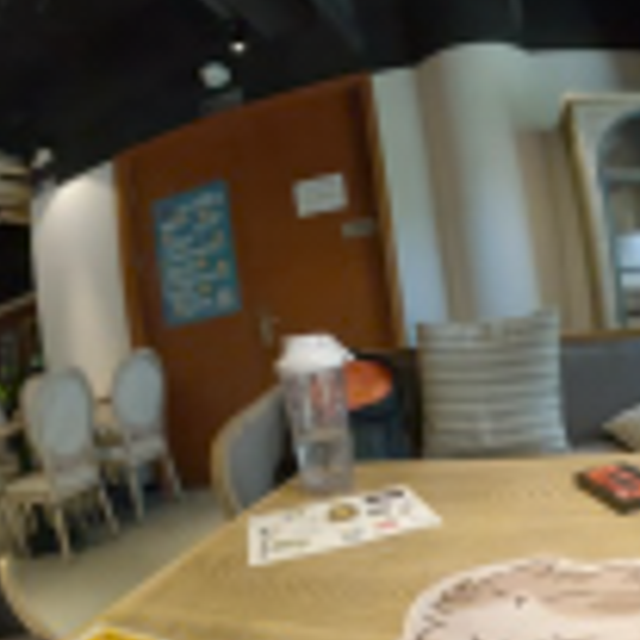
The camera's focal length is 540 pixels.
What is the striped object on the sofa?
A cushion
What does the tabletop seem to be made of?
It seems to be made of light-coloured wood.
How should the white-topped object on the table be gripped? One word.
Gently
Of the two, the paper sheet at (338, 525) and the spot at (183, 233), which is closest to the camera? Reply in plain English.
Going with the paper sheet at (338, 525).
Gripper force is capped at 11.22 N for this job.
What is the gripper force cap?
11.22 N
